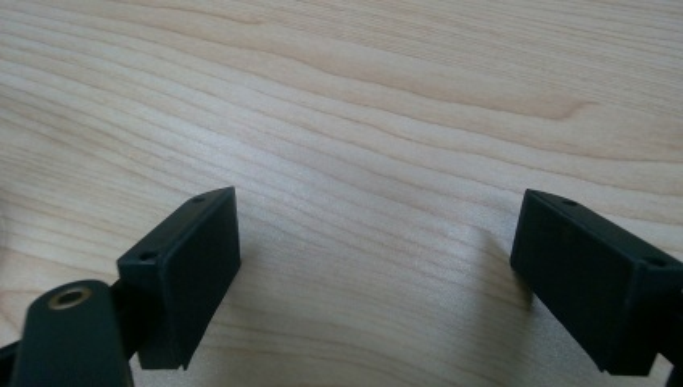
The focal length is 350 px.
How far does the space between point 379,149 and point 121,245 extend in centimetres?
10.4

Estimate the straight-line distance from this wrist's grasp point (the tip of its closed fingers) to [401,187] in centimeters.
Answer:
2.6

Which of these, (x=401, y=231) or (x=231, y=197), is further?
(x=401, y=231)

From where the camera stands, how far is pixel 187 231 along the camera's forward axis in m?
0.071

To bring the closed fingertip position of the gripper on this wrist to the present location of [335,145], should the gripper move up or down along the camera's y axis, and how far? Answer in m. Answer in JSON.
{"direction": "up", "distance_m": 0.025}

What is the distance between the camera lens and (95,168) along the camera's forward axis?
0.140 m

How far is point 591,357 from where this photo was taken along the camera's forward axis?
72 millimetres

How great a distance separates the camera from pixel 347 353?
0.387 feet

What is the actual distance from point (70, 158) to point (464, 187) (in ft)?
0.516

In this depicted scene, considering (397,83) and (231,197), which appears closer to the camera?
(231,197)

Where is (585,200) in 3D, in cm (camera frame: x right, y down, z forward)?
(9.0, 0.3, 12.8)

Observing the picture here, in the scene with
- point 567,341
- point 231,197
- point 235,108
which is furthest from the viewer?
point 235,108

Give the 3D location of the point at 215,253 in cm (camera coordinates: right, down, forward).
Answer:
(-2.9, 1.4, 8.2)

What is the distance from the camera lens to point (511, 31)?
152mm

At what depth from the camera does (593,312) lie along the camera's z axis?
7.1 centimetres

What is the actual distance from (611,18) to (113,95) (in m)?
0.219

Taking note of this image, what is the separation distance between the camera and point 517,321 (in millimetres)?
118

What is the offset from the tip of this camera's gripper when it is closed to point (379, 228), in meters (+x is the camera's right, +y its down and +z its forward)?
(0.005, 0.006, 0.016)

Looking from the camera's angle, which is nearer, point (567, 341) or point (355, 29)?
point (567, 341)

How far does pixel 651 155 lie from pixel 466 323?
97 mm

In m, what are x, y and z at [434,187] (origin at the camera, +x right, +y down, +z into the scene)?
(0.035, -0.002, 0.132)

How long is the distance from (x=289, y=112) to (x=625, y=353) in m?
0.125

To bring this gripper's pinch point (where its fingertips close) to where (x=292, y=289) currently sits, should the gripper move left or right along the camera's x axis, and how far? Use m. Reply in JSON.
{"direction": "left", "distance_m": 0.026}

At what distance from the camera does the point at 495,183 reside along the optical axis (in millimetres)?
132

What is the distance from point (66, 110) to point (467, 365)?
0.611 ft

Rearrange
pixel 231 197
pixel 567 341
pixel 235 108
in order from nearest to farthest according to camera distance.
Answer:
pixel 231 197 → pixel 567 341 → pixel 235 108

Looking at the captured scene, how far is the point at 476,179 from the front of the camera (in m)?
0.132
